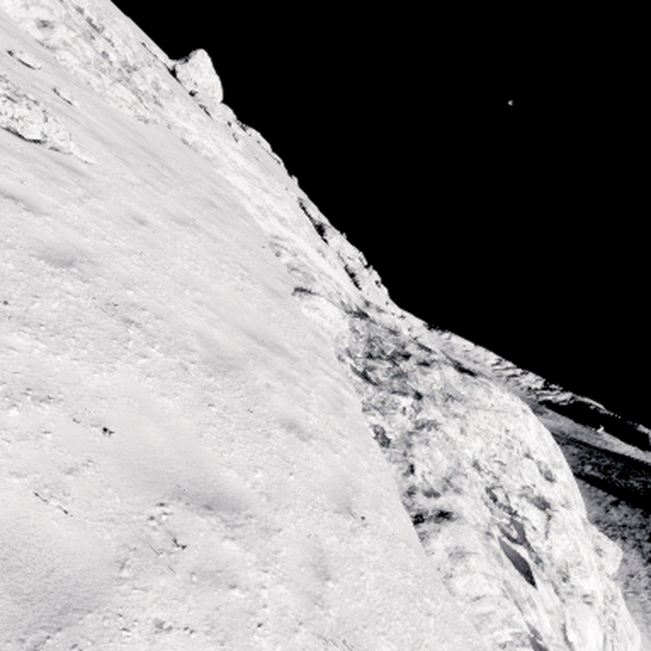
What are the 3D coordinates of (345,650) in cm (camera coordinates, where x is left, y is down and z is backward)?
(-18, 281, -438)

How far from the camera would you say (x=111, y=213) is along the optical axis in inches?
323

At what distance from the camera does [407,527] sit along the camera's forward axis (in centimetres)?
730

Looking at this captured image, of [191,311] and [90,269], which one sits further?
[191,311]

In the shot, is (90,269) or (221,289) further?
(221,289)

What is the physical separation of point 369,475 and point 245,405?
237cm

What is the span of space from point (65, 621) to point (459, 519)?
6.49 metres

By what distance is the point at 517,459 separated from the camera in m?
11.4

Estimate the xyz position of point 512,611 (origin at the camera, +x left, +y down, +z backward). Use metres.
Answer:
(-2.58, 3.95, -7.15)

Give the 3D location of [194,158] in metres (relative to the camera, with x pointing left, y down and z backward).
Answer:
(3.52, -4.32, -15.05)

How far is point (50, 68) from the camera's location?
11762mm

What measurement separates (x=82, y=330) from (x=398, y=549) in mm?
4506

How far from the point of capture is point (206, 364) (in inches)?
256

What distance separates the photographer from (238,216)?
13854 millimetres

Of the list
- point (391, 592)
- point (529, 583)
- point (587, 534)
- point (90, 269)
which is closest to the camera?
point (391, 592)

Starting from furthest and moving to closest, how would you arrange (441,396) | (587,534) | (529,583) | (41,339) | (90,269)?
(587,534) > (441,396) > (529,583) > (90,269) > (41,339)

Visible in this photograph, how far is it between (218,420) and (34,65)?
8998mm

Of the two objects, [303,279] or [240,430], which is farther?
[303,279]

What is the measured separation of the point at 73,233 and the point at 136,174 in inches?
158

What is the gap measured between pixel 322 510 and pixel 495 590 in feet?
10.6

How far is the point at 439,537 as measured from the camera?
24.5 feet

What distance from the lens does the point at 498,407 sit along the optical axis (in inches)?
482

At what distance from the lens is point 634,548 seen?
53016 millimetres
